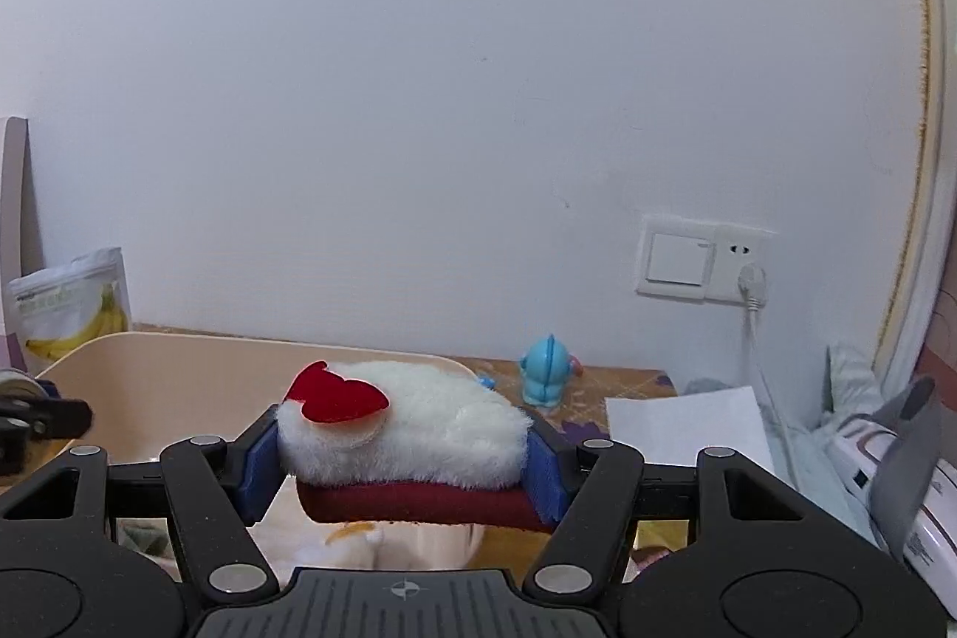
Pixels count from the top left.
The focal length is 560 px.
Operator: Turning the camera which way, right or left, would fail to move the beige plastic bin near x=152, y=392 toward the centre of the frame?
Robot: right
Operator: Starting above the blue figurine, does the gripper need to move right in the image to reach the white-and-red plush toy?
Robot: no
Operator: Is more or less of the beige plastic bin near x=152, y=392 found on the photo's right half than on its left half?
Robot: less
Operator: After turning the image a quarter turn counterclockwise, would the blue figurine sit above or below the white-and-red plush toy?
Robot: above
